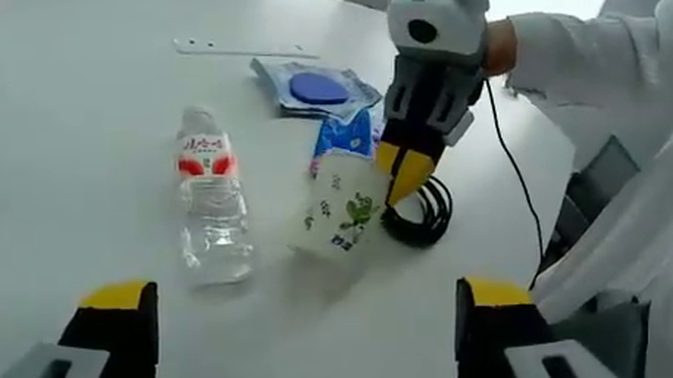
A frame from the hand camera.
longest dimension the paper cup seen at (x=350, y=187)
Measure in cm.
Roughly 8.1 cm
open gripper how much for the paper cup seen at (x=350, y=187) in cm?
Roughly 5.4 cm
